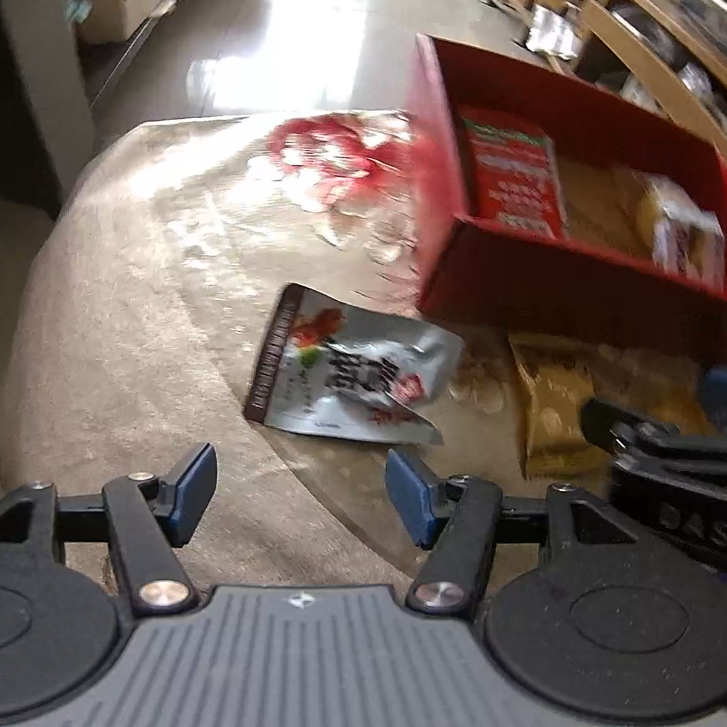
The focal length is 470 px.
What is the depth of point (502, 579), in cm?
16.8
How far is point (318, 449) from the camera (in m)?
0.192
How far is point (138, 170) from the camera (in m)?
0.257
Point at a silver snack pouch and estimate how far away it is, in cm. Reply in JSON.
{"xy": [336, 370], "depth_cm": 19.7}
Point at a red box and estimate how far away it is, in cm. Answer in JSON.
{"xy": [487, 273], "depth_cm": 18.9}
